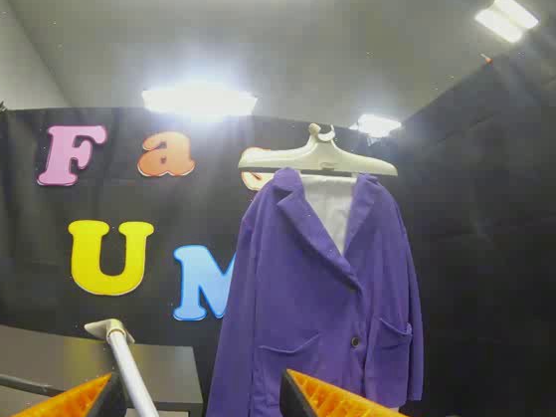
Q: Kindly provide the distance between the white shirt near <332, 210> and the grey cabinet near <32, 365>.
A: around 643mm
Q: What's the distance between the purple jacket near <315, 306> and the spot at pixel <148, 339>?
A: around 699mm
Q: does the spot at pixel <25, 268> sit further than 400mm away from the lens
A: yep
